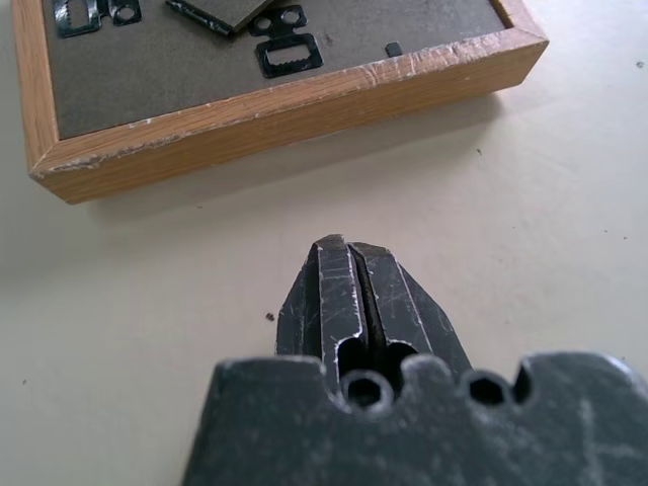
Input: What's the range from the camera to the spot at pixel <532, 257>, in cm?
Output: Looks like 13.1 cm.
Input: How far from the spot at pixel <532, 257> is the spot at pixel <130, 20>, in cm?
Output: Best guess: 16.3 cm.
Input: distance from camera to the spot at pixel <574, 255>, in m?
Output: About 0.132 m from the camera.
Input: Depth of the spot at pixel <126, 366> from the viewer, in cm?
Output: The spot at pixel <126, 366> sits about 11.9 cm away.
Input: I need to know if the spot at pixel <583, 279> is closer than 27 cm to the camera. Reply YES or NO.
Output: YES.
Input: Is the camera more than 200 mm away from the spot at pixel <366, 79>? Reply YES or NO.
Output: NO.
